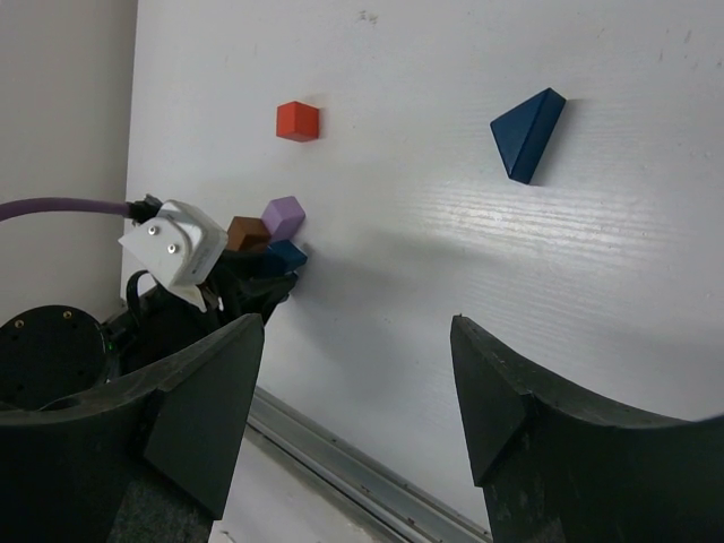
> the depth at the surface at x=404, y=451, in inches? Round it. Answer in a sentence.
The z-distance from the camera to the surface at x=404, y=451 is 14 inches.
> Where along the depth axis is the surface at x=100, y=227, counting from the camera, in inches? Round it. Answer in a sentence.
The surface at x=100, y=227 lies at roughly 31 inches from the camera.
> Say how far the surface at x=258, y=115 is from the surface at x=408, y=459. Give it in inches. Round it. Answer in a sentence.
Measured in 3D, the distance from the surface at x=258, y=115 to the surface at x=408, y=459 is 15 inches.
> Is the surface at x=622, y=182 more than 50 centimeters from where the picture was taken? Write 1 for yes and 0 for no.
0
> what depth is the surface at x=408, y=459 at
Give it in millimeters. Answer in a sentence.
The distance between the lens and the surface at x=408, y=459 is 365 millimeters.
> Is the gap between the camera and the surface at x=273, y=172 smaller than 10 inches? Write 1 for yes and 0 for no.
0
